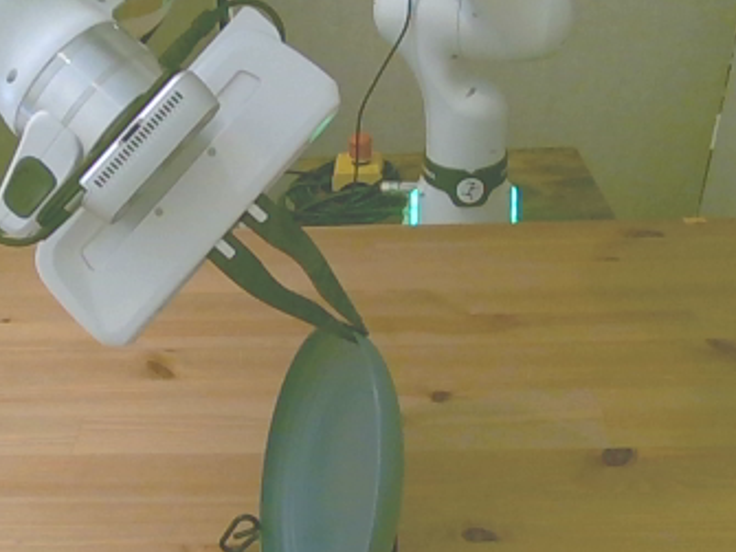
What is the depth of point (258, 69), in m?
0.481
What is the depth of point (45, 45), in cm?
44.9
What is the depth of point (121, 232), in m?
0.479
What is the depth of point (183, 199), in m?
0.481
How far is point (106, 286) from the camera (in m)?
0.479
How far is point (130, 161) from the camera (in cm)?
46.7
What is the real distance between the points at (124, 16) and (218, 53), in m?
0.086
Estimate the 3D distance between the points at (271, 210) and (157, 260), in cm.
7.1
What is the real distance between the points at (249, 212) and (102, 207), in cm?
8.2
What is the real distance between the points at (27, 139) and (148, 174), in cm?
6.6
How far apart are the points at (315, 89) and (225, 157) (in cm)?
6.4
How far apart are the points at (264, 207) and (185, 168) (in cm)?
5.0
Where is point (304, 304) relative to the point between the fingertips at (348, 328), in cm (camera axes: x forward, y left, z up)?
-1.3, 2.6, 1.5
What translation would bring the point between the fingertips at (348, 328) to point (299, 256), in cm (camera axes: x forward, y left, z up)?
-1.4, 2.8, 4.2
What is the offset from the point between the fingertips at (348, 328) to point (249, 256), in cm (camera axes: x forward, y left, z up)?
-1.6, 5.7, 4.2
